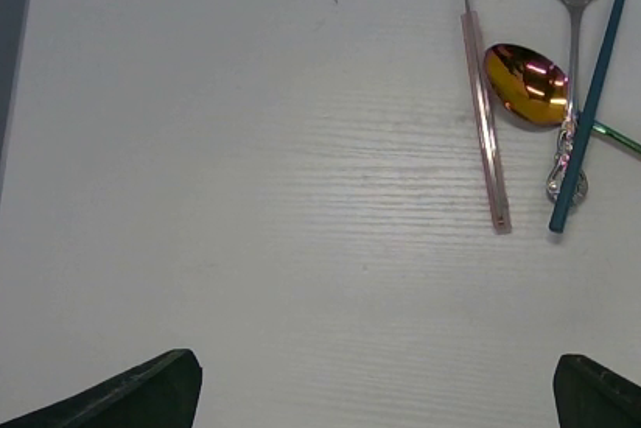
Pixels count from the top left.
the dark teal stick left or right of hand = right
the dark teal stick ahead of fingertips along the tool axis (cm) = 18
